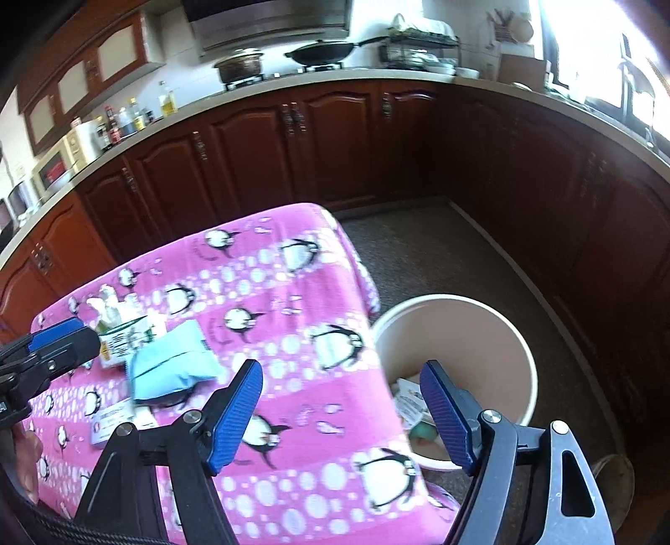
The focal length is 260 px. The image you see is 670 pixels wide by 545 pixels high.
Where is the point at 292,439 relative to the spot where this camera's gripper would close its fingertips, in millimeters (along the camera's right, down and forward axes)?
(-41, 89, 73)

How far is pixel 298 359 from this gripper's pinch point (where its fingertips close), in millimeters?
136

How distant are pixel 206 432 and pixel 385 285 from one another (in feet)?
3.34

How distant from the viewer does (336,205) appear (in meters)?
1.29

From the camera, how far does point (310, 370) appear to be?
9.71 inches

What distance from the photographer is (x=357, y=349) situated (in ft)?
0.84

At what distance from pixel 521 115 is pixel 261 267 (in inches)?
41.22

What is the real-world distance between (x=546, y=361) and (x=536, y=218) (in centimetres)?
54.6

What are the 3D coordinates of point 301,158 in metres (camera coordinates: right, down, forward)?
(-0.163, -0.639, 1.053)

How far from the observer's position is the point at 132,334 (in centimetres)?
25.0

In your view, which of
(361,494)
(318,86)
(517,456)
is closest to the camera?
(517,456)

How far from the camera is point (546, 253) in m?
0.75

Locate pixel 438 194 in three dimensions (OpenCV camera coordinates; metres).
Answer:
(0.597, -0.612, 1.363)

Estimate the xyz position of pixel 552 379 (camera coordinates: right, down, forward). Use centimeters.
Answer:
(76.7, 28.9, 65.1)

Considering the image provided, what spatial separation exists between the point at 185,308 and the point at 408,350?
38.9 cm

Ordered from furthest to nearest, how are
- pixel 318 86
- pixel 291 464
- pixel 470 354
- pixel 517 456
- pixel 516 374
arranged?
pixel 318 86, pixel 470 354, pixel 516 374, pixel 291 464, pixel 517 456

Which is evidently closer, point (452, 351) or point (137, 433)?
point (137, 433)

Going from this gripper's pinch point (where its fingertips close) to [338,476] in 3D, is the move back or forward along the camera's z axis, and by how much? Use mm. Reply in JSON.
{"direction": "forward", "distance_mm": 46}

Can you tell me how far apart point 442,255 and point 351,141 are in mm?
680

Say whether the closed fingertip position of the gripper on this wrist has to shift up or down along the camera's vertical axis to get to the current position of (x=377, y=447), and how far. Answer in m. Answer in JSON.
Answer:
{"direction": "down", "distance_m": 0.088}

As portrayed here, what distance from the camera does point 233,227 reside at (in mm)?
361

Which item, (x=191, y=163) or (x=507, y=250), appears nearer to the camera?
(x=191, y=163)

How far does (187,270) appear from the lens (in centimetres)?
34.4

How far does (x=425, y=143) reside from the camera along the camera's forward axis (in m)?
1.10

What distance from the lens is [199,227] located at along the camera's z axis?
3.811 feet

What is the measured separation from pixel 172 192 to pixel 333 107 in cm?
83.9

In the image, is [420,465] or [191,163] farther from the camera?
[191,163]
